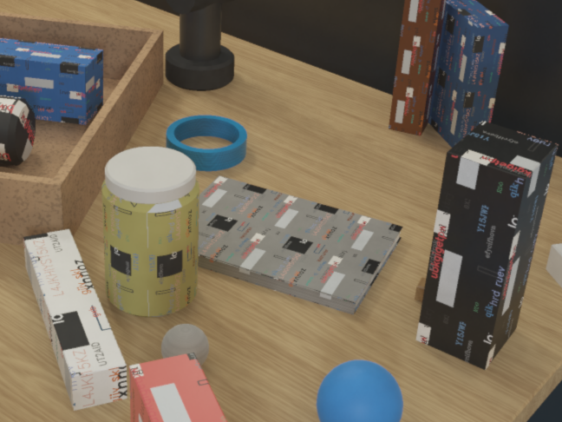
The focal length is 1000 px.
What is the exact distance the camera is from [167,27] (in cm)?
148.4

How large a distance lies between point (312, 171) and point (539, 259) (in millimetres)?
275

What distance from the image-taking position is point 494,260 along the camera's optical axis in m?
0.812

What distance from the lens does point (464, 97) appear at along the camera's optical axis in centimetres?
116.5

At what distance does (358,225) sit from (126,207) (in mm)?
281

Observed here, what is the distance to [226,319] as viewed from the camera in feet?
2.967

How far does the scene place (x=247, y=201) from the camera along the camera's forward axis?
1052 mm

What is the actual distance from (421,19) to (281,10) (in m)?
0.382

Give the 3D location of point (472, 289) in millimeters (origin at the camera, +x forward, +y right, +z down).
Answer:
(837, 160, 66)

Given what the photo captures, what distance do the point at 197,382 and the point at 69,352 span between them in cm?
25.8

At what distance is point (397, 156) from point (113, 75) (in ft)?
1.301

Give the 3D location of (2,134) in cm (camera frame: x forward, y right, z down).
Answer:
(106.1, -29.6, -8.2)

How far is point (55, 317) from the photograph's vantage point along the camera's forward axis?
836 mm

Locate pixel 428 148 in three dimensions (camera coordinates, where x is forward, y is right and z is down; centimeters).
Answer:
(120.6, 17.9, -7.5)

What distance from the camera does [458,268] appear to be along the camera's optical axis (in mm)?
836

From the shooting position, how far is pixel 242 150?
45.09 inches

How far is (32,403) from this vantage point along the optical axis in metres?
0.800

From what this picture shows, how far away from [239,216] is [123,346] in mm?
217
